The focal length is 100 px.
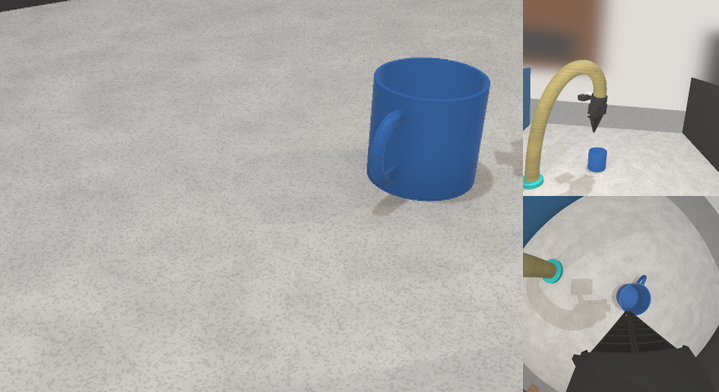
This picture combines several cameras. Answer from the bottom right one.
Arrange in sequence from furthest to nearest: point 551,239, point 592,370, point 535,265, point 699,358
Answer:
point 699,358
point 551,239
point 535,265
point 592,370

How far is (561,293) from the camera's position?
316 millimetres

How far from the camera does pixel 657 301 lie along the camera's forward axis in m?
0.366

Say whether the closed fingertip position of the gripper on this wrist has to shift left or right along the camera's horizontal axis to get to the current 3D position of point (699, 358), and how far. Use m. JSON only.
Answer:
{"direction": "right", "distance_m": 0.512}

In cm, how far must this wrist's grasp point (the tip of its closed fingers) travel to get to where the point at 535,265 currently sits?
23.3

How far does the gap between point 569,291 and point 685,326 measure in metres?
0.529

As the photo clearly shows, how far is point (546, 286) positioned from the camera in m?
0.305

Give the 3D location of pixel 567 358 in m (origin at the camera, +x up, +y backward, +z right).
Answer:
(-0.289, -0.333, -0.237)

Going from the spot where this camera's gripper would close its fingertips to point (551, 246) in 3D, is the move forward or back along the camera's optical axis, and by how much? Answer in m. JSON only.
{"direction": "forward", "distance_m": 0.144}

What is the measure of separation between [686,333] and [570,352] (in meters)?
0.554

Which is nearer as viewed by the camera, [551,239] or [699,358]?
[551,239]

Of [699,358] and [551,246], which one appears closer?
[551,246]

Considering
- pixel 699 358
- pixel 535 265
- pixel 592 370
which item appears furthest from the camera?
pixel 699 358

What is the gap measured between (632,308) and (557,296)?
10.79 inches

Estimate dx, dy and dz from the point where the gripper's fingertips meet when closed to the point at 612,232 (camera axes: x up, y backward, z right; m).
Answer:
(0.259, -0.174, -0.042)

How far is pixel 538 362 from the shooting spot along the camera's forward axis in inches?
12.26

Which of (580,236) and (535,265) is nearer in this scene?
(535,265)

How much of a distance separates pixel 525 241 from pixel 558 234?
0.657ft

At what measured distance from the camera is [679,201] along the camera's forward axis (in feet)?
3.902

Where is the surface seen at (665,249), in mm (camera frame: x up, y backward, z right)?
(185, -357, 186)

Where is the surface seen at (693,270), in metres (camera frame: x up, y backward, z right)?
(0.115, -0.384, 0.347)

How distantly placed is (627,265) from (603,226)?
0.597ft

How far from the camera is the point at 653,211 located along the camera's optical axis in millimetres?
339

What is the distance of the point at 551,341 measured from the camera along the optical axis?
0.320 metres

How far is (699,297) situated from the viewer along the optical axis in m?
0.401

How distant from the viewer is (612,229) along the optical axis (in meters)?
0.324

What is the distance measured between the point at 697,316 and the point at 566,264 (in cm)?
64.3
